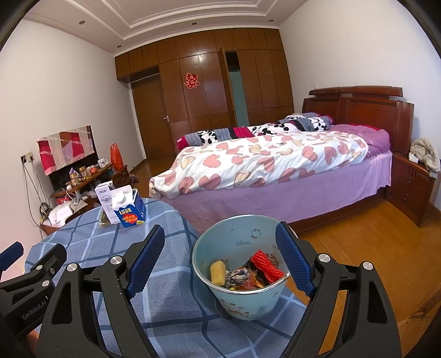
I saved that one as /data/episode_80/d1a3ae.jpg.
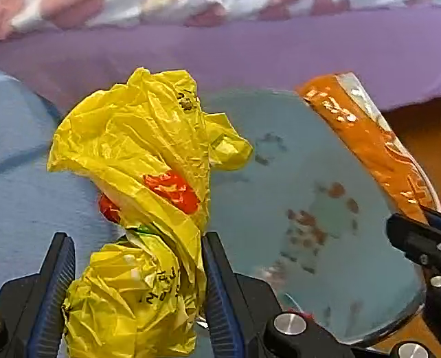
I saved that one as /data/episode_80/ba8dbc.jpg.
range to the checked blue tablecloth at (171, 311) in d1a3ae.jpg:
20.4 centimetres
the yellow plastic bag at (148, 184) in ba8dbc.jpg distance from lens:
11.1 centimetres
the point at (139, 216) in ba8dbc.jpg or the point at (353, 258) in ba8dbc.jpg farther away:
the point at (353, 258) in ba8dbc.jpg
